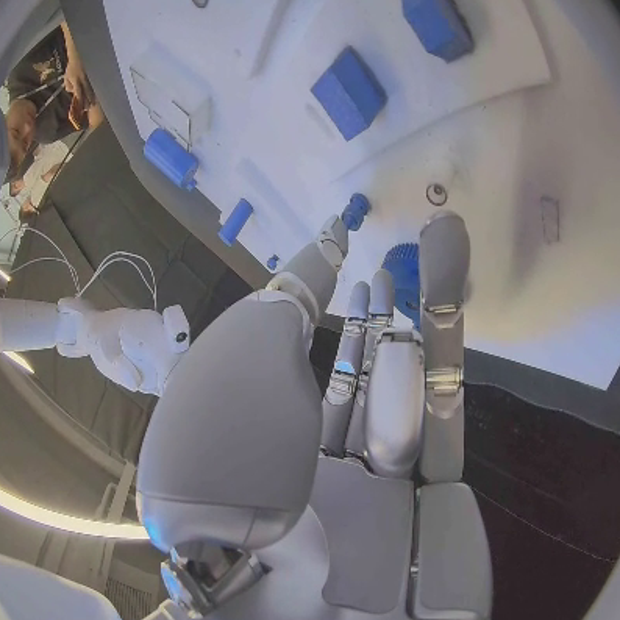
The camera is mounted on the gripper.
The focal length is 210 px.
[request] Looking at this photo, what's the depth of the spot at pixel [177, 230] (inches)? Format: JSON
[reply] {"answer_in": 45.7}
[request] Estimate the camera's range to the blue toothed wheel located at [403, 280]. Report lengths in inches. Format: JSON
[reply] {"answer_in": 4.8}
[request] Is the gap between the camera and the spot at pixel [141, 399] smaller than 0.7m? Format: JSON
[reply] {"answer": false}
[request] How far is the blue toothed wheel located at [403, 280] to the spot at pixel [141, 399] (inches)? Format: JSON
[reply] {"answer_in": 56.5}
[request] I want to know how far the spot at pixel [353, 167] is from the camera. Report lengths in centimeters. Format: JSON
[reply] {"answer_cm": 10.7}
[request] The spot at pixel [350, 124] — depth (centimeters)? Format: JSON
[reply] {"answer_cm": 6.6}
